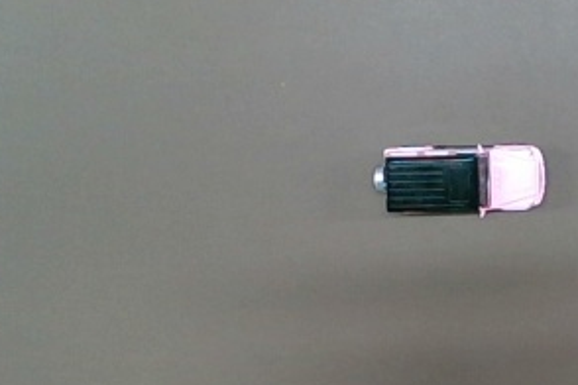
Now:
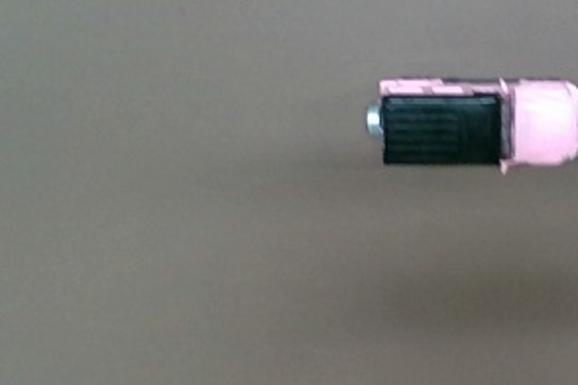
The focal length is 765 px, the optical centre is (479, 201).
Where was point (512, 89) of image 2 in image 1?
[487, 151]
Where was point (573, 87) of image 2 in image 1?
[535, 149]
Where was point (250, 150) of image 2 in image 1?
[280, 206]
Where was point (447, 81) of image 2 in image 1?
[436, 147]
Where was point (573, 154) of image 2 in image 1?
[538, 201]
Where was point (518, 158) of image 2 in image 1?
[493, 205]
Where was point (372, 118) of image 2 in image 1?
[378, 177]
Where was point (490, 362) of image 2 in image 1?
[477, 380]
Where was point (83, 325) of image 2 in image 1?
[138, 356]
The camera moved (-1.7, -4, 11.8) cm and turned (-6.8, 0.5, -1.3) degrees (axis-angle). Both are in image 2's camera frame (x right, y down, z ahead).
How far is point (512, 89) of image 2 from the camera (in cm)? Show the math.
In image 1: (487, 151)
Lens distortion: small
Corrected for the turn = (487, 151) rotated by (6.8, -0.5, 1.3) degrees = (483, 59)
Parallax in y = 59 - 89 = -30 px
Pixels from centre = 59 - 201 = -142 px
Depth = (focal length · move down - pixels from centre · move ahead) / parallax = (765 · (-4) - (-142) · 11.8) / (-30) = (-3060 - (-1675.6)) / (-30) = -1384.4 / (-30) = 46.1 cm
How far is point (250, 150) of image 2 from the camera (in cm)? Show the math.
In image 1: (280, 206)
Lens distortion: small
Corrected for the turn = (280, 206) rotated by (6.8, -0.5, 1.3) degrees = (272, 110)
Parallax in y = 110 - 150 = -40 px
Pixels from centre = 110 - 201 = -91 px
Depth = (focal length · move down - pixels from centre · move ahead) / parallax = (765 · (-4) - (-91) · 11.8) / (-40) = (-3060 - (-1073.8)) / (-40) = -1986.2 / (-40) = 49.7 cm
